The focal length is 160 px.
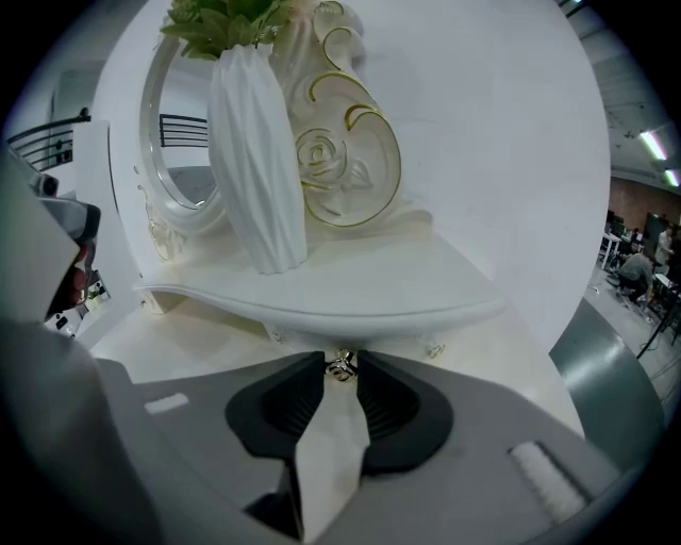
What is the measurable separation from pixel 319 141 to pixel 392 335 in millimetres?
187

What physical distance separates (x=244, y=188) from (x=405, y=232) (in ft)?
0.550

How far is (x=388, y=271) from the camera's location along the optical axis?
0.113 m

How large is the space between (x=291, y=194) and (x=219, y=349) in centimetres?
22.3

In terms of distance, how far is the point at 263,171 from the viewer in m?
0.095

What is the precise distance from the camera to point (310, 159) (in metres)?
0.144

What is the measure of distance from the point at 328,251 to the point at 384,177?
0.330 feet

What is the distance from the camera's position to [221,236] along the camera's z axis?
0.817 feet

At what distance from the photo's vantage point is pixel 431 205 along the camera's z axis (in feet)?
0.559

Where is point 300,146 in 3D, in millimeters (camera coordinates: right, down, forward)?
(-42, -132, 141)

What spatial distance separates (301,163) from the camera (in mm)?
146

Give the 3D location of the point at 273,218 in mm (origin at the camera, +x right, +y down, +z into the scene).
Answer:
(-50, -40, 113)

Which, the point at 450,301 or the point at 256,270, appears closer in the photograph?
the point at 450,301

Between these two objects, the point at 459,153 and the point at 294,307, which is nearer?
the point at 294,307

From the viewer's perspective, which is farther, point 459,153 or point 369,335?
point 459,153

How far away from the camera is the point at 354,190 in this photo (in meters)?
0.166

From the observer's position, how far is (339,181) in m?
0.161

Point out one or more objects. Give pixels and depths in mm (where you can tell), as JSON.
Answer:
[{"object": "raised shelf", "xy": [350, 282], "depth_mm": 107}, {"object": "drawer", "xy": [388, 343]}]
